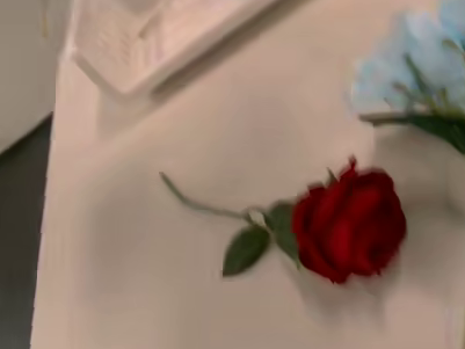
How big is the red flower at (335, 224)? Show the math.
Real size ≈ 7.5 cm
Endpoints: (295, 235), (401, 207)
Size in the image = √((401 - 295)² + (235 - 207)²) = 110 px
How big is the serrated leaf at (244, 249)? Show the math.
Real size ≈ 5.6 cm
Endpoints: (223, 271), (266, 228)
Size in the image = √((266 - 223)² + (271 - 228)²) = 61 px
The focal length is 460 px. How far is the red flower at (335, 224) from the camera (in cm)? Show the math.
Distance from the camera = focal length × real size / size in the image = 460 × 7.5 / 110 = 31.4 cm
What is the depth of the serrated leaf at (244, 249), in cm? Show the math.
Distance from the camera = focal length × real size / size in the image = 460 × 5.6 / 61 = 42.2 cm
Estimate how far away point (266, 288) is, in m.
0.38
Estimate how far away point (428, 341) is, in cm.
28.8
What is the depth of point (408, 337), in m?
0.30
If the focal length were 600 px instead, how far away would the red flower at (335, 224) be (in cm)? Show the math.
Distance from the camera = focal length × real size / size in the image = 600 × 7.5 / 110 = 40.9 cm
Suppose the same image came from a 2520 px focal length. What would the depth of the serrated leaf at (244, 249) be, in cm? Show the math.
Distance from the camera = focal length × real size / size in the image = 2520 × 5.6 / 61 = 231.3 cm
